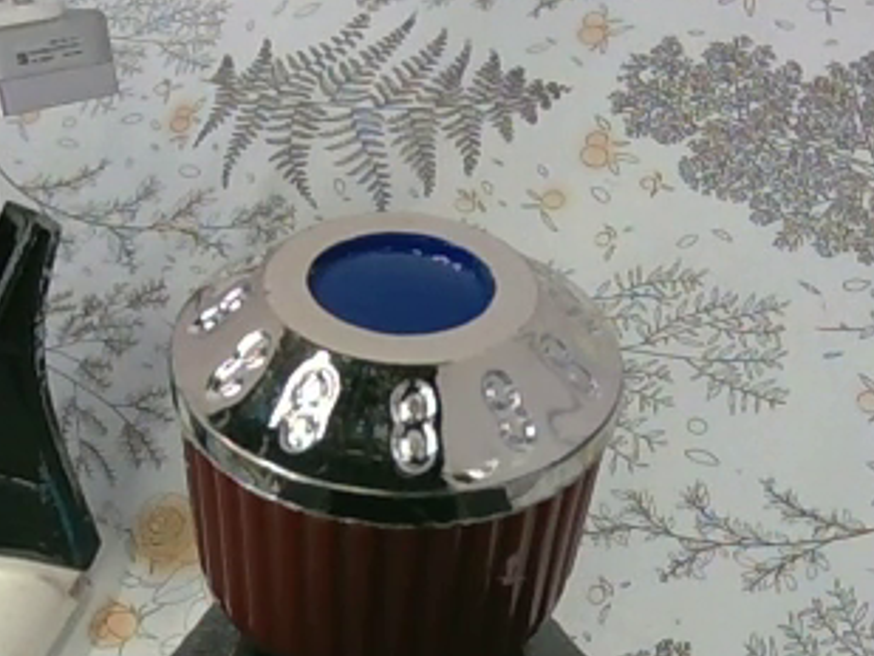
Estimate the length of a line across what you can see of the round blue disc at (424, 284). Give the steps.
Real size ≈ 1.6 cm
Edge pixels: (309, 284), (493, 284)
Size in the image = 493 − 309 = 184 px
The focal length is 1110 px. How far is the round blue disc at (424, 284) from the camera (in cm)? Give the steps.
Depth = focal length × real size ÷ size in the image = 1110 × 1.6 ÷ 184 = 9.7 cm
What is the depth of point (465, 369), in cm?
8.6
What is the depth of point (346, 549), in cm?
8.8
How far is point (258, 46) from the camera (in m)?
0.486
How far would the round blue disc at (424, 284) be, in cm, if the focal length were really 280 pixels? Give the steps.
Depth = focal length × real size ÷ size in the image = 280 × 1.6 ÷ 184 = 2.4 cm
